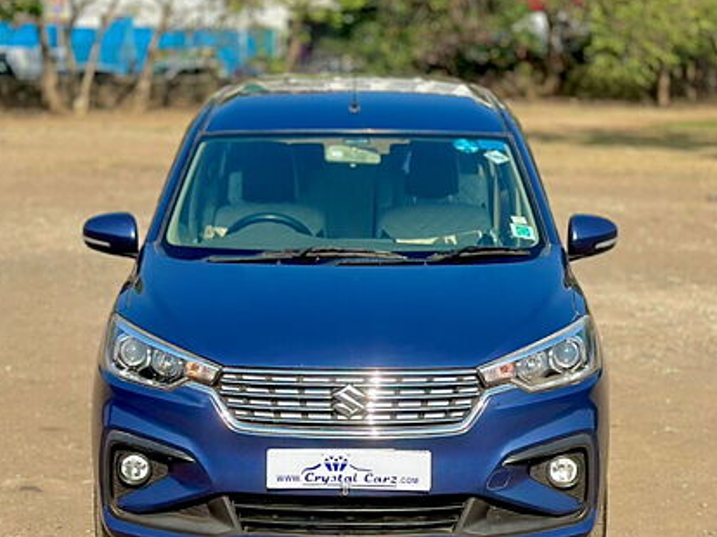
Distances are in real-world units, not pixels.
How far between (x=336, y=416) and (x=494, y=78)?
51.2m

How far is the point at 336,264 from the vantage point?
276 inches

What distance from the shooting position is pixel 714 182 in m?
26.3

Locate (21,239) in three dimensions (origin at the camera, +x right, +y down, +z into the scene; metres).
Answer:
(-2.85, -0.24, 17.70)

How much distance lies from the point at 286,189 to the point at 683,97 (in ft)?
161

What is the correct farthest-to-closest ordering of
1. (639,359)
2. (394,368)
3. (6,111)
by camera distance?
(6,111)
(639,359)
(394,368)

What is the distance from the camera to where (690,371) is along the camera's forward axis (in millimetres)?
11142

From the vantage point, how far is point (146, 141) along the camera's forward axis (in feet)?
116

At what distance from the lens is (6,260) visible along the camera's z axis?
52.6ft

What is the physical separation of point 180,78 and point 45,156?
19.8m

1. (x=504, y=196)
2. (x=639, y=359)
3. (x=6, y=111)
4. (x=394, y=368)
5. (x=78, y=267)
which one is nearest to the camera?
(x=394, y=368)

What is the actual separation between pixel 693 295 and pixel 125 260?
427 cm

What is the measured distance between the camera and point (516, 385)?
246 inches

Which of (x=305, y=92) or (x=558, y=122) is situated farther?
(x=558, y=122)

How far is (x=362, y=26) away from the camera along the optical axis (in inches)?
2196

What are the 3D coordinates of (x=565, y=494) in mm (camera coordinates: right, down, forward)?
(625, 682, 6328)

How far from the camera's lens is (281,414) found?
20.2 ft

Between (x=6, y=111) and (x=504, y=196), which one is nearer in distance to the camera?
(x=504, y=196)

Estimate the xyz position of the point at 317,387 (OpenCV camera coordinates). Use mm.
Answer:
(-119, 348, 6144)

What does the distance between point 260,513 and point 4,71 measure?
41625mm

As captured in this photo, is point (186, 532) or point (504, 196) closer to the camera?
point (186, 532)

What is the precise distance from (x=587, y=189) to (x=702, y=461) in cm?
1637

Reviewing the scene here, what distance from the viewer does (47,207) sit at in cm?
2122
